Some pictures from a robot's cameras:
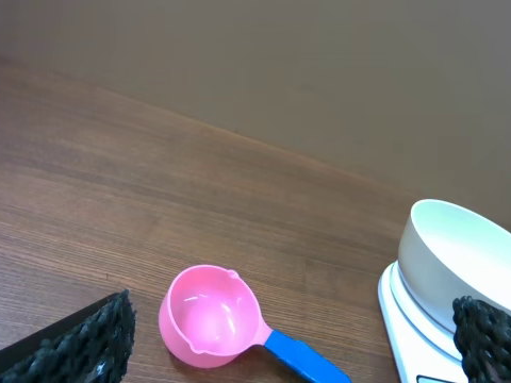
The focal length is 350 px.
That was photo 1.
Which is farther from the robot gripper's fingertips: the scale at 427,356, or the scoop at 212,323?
the scale
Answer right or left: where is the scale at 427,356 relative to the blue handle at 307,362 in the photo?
right
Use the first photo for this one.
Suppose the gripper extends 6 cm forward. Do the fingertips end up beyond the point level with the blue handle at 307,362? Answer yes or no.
no
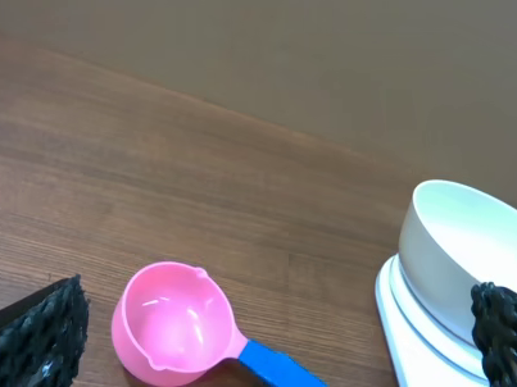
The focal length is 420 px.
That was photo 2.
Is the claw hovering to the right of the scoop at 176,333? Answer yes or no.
yes
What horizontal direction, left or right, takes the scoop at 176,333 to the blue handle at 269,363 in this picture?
right
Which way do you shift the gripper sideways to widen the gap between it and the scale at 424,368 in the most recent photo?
left
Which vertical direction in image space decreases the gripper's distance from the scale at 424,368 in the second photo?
down
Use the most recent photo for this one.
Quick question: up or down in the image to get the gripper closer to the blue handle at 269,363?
down
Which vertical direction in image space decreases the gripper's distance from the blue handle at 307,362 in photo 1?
down
